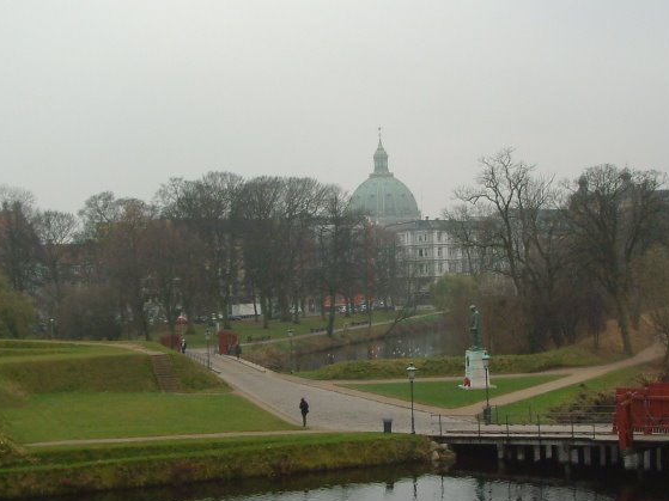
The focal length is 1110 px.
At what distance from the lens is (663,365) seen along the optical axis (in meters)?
56.8

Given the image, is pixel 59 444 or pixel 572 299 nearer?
pixel 59 444

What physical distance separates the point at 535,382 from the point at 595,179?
19.8 meters

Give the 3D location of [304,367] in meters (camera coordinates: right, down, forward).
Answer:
(-1.89, 7.47, 70.53)

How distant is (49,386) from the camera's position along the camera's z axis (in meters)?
49.3

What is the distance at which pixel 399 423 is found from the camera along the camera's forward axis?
135 ft

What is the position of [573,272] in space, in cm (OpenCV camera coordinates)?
(1478, 134, 6797)

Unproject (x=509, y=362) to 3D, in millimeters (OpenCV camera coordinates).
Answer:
(9300, 5992, 58588)

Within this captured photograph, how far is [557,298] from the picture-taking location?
66.9 meters

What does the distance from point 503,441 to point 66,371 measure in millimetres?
22237

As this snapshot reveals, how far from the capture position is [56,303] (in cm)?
7893

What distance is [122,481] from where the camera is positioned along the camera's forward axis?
3395cm

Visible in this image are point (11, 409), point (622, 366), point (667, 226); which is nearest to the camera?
point (11, 409)

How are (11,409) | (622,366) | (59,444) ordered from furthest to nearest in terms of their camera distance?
(622,366)
(11,409)
(59,444)

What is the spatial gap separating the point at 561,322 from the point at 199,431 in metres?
33.2

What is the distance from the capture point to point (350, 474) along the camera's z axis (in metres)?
35.8

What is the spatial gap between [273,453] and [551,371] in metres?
25.6

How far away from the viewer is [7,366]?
49448 mm

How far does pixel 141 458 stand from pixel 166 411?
824 cm

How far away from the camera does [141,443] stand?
120 ft

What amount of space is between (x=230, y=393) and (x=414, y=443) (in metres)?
13.6

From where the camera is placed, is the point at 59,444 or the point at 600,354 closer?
the point at 59,444

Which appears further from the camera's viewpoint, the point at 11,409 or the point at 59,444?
the point at 11,409
